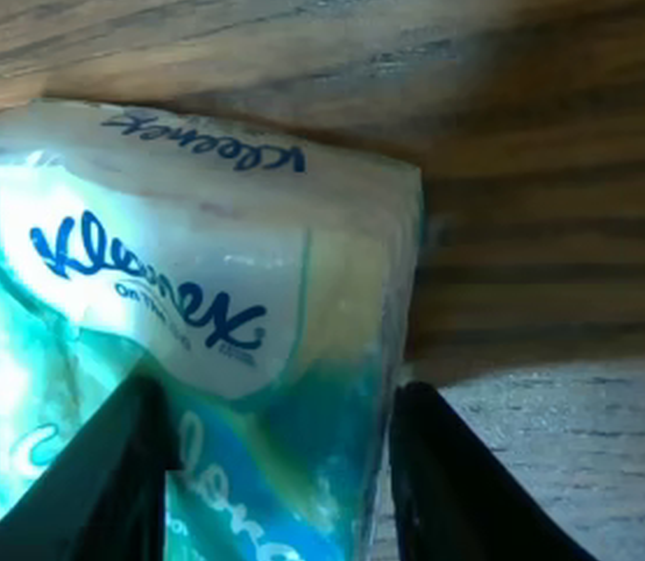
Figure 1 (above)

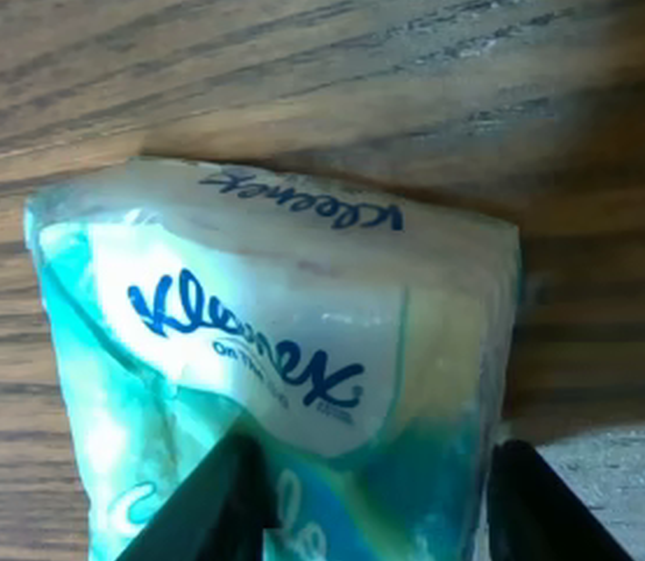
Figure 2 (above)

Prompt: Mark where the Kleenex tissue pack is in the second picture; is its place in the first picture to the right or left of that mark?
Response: left

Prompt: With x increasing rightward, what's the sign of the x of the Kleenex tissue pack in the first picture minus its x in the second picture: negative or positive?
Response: negative

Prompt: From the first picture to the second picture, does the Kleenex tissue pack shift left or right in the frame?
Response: right

